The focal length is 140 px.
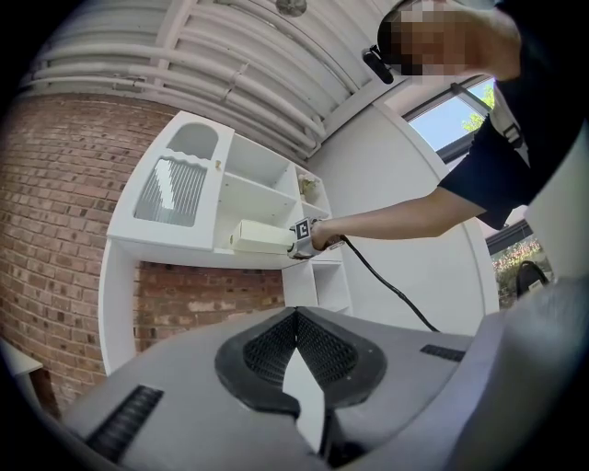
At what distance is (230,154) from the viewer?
73.3 cm

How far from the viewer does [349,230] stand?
1.089 feet

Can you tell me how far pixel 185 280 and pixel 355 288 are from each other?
113.8 cm

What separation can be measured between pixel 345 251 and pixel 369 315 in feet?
1.812

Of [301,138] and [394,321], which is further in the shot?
[301,138]

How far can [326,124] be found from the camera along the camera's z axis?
1.417 metres

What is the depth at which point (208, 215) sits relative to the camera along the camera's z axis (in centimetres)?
39.4

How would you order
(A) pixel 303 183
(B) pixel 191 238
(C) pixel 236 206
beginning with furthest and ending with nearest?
(A) pixel 303 183, (C) pixel 236 206, (B) pixel 191 238

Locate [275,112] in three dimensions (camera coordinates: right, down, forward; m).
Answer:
(-0.220, -1.298, 1.199)

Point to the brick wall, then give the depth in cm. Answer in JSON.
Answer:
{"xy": [207, 299], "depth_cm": 55.4}

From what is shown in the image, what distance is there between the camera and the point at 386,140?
992 mm

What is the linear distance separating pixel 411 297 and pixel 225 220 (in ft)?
4.085

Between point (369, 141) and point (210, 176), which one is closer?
point (210, 176)

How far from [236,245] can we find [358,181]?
1.195 m

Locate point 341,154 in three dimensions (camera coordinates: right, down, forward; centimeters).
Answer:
(49.8, -87.6, 136.0)

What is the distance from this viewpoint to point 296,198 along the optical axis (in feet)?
2.509

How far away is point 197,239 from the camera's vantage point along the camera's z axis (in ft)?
1.143

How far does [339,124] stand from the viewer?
1.336 meters
